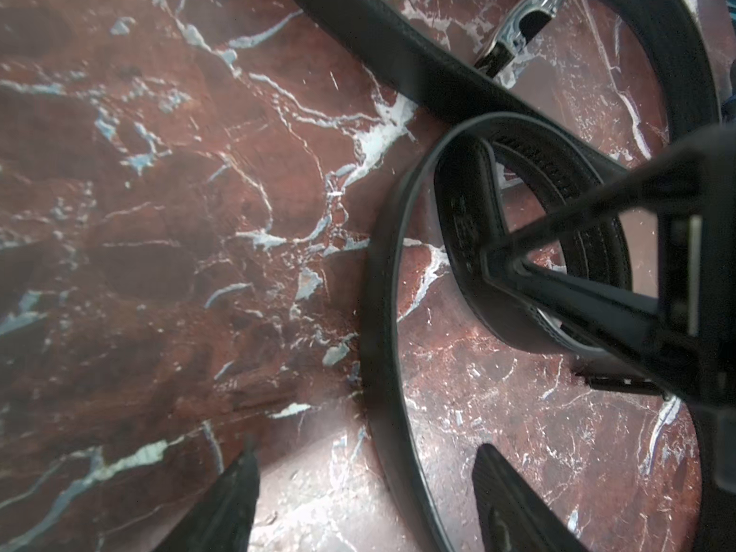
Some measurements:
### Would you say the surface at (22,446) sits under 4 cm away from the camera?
no

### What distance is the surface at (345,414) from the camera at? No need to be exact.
I'd estimate 14 cm.

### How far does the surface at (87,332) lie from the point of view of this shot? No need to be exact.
About 11 cm from the camera.

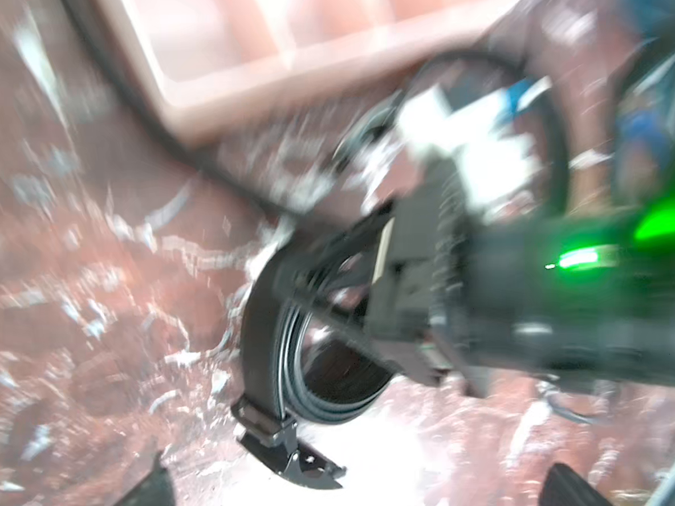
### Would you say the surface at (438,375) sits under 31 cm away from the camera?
yes

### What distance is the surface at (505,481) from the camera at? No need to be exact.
I'd estimate 33 cm.

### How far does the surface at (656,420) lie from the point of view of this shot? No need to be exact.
About 44 cm from the camera.

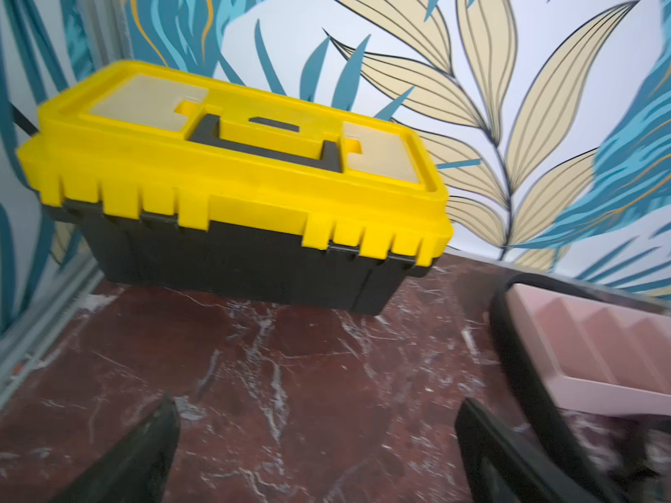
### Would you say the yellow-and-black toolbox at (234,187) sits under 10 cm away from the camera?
no

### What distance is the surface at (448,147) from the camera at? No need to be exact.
I'd estimate 43 cm.

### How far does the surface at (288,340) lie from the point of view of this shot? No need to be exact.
About 32 cm from the camera.

